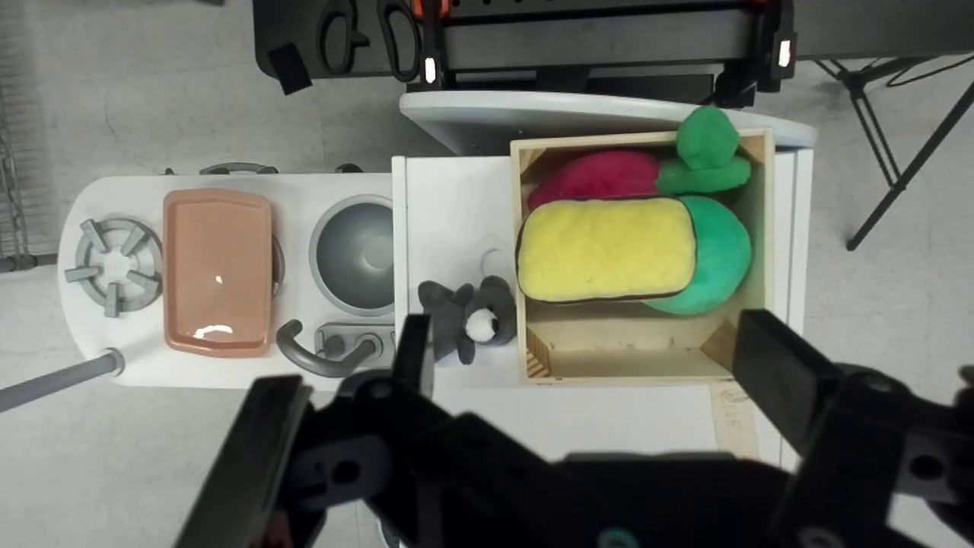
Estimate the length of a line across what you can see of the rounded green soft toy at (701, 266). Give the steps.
Physical span ≈ 5.9 cm
Edge pixels: (685, 314), (724, 206)
Span in the image = √((724 - 685)² + (314 - 206)²) = 115 px
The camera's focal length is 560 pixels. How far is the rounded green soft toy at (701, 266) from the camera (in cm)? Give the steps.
Depth = focal length · physical span / span in the image = 560 · 5.9 / 115 = 28.7 cm
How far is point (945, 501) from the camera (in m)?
0.115
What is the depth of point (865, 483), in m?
0.081
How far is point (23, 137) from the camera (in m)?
1.199
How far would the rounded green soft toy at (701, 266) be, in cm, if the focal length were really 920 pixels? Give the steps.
Depth = focal length · physical span / span in the image = 920 · 5.9 / 115 = 47.2 cm
